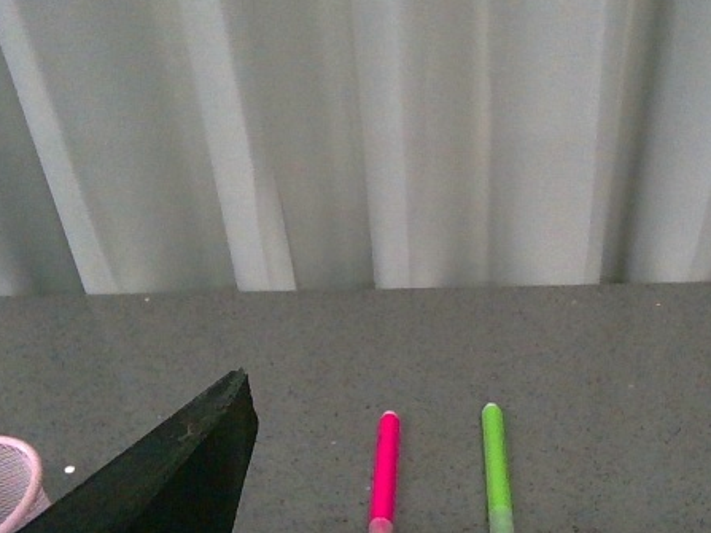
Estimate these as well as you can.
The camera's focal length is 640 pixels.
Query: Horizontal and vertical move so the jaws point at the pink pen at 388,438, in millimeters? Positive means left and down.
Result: (54, 281)
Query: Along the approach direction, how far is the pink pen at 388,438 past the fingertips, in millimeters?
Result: 256
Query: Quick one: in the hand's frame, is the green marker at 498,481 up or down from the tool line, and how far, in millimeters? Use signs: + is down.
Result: 279
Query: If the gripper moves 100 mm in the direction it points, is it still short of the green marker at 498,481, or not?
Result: Yes.
